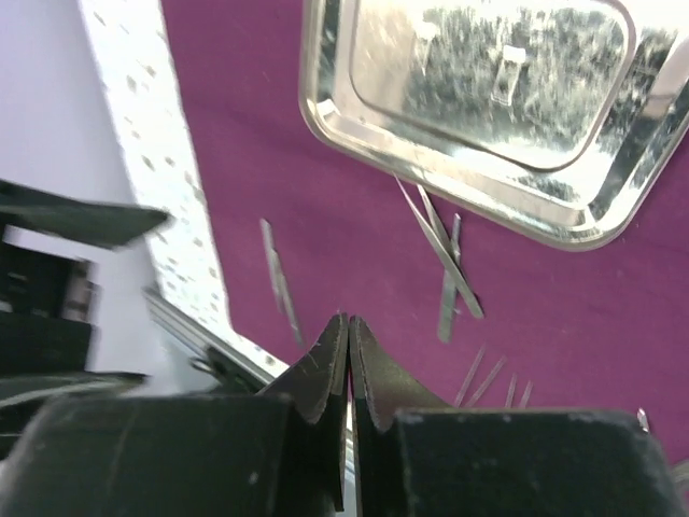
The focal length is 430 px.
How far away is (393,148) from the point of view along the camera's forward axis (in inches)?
12.47

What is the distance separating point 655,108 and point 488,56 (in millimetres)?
93

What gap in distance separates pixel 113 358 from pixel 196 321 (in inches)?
8.47

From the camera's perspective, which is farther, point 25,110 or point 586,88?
point 25,110

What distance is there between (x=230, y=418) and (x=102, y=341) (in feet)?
2.901

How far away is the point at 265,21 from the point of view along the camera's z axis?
34.4 cm

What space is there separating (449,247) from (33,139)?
592mm

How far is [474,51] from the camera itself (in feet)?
0.824

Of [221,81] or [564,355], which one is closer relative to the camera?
[564,355]

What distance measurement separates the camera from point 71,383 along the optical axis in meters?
0.189

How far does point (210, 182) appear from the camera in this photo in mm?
505

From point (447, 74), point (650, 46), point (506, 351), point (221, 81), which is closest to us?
point (650, 46)

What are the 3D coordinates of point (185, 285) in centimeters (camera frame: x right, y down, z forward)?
(-27.6, 3.4, 69.7)

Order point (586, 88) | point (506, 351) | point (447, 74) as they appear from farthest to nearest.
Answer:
point (506, 351) > point (447, 74) > point (586, 88)

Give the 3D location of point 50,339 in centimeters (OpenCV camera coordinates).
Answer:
(-17.0, 4.2, 23.4)

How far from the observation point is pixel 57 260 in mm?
258

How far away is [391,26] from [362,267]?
20.2 centimetres

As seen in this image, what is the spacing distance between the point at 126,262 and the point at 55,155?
21.5 cm

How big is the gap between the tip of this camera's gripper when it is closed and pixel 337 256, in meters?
0.269

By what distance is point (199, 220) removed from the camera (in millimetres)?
565

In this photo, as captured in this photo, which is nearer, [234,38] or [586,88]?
[586,88]

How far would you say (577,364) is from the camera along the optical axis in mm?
300

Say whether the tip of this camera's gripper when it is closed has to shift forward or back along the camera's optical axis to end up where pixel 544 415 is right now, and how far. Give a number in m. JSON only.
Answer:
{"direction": "back", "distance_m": 0.116}

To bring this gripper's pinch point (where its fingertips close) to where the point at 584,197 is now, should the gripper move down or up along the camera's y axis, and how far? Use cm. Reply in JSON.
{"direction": "up", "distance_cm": 5.8}

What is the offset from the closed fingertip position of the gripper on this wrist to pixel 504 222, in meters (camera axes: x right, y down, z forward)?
(0.104, -0.047, 0.136)

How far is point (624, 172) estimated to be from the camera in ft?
0.752

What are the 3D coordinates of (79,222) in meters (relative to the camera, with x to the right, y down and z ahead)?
(-0.143, -0.022, 0.219)
